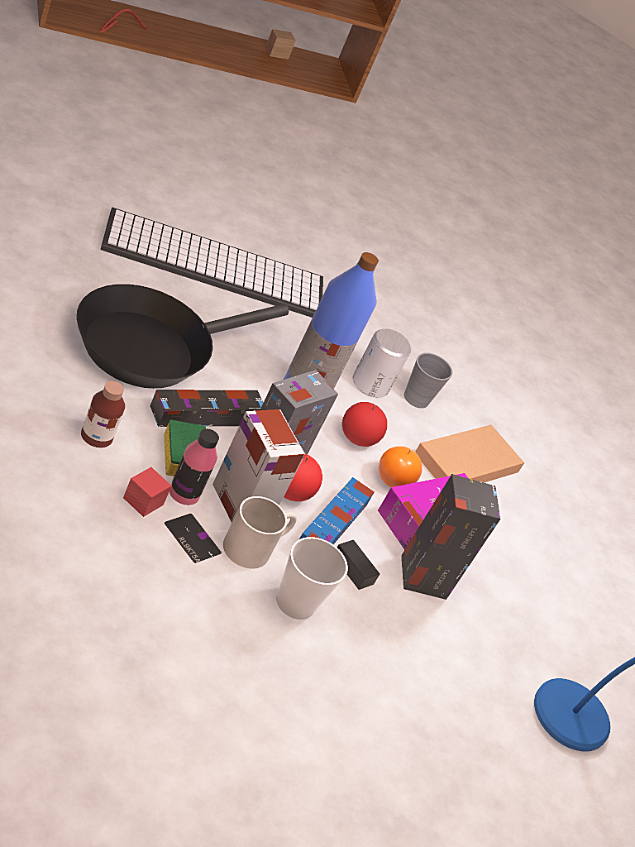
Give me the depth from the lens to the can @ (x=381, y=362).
2.40m.

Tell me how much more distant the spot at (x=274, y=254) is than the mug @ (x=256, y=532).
0.68m.

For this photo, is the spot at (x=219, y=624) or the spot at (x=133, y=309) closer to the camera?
The spot at (x=219, y=624).

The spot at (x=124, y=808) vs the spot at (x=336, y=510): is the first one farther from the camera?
No.

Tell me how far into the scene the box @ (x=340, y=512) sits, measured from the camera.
2.15m.

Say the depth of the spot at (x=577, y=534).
2.38m.

